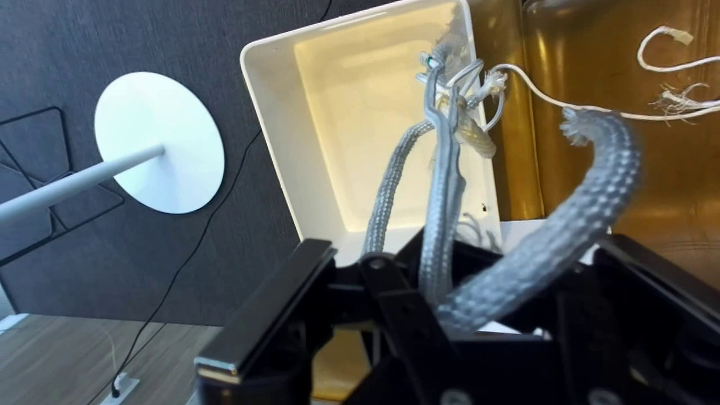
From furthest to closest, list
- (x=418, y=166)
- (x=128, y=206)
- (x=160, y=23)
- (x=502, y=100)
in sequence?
1. (x=128, y=206)
2. (x=160, y=23)
3. (x=418, y=166)
4. (x=502, y=100)

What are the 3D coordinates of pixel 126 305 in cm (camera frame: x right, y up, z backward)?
(-118.7, -51.9, -210.3)

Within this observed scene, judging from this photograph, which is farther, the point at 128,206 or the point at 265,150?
the point at 128,206

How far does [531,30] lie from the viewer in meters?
0.58

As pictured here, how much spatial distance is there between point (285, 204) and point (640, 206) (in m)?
1.24

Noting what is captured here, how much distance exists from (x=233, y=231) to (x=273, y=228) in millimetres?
189

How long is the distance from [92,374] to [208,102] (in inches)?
52.48

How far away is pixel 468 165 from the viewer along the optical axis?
67.8cm

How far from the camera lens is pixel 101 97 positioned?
65.72 inches

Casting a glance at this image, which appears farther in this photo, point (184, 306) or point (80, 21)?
point (184, 306)

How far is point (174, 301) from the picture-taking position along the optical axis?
200.9 cm

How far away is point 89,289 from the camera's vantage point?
212.9 cm

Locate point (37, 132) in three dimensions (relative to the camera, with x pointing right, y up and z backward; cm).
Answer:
(-142.4, 31.4, -182.7)

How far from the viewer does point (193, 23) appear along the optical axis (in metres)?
1.47

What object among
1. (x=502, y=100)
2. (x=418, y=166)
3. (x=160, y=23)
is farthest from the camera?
(x=160, y=23)

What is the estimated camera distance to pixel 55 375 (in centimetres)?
186.9

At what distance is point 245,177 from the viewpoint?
1.65 metres

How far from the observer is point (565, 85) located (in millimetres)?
602

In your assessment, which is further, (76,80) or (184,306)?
(184,306)

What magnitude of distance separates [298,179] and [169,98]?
3.980 feet

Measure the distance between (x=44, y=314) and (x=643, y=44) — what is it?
112.80 inches

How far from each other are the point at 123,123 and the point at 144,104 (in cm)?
14.5

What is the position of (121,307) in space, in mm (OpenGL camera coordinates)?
(-1227, -538, -2124)
